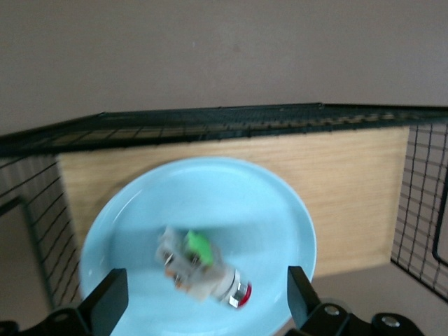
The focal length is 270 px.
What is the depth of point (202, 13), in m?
0.32
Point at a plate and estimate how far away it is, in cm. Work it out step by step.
Location: (229, 199)
Edge pixels: (83, 246), (316, 246)
Apparent span = 316 - 83 = 233 px
Physical span ≈ 17.9 cm
Depth = focal length · physical span / apparent span = 270 · 17.9 / 233 = 20.7 cm
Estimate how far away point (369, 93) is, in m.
0.39
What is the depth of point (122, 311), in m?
0.14
